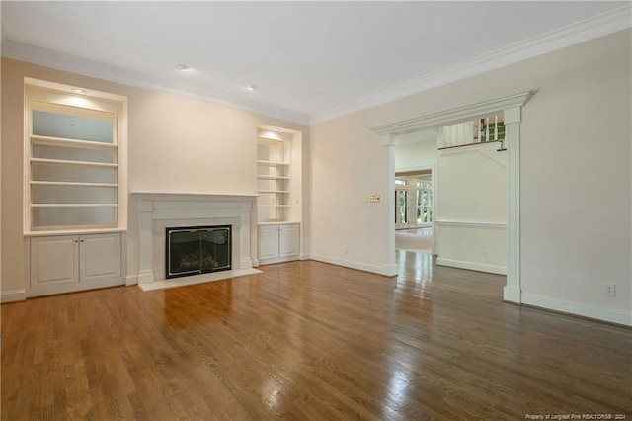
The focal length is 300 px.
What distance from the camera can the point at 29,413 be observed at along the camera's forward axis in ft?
5.69

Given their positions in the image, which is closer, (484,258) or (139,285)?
(139,285)

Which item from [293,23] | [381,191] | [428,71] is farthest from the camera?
[381,191]

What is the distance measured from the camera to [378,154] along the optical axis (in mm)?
5328

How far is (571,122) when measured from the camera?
10.9 feet

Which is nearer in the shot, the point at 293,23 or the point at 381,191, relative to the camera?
the point at 293,23

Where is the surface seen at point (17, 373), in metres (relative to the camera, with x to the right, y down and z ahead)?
(-2.16, 1.17, 2.14)

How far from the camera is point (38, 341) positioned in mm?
2658

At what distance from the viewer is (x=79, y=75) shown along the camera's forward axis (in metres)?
4.13

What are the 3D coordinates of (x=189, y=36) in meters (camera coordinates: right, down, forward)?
(-1.50, -2.06, 3.49)

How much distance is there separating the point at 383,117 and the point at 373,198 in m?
1.44

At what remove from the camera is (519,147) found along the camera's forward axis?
3688mm

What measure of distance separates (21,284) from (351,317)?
4.18 meters

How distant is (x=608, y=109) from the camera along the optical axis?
311 cm

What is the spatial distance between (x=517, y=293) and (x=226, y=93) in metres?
5.45

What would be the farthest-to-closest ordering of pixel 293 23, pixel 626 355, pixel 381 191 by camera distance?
1. pixel 381 191
2. pixel 293 23
3. pixel 626 355

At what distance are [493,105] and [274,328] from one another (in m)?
3.85

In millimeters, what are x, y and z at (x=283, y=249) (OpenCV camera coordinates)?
(-696, 846, 6426)

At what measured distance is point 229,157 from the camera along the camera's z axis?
559 centimetres

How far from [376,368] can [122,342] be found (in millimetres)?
2224

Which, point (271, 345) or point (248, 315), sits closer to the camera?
point (271, 345)

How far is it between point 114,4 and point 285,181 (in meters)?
4.43

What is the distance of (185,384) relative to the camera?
2.03 metres
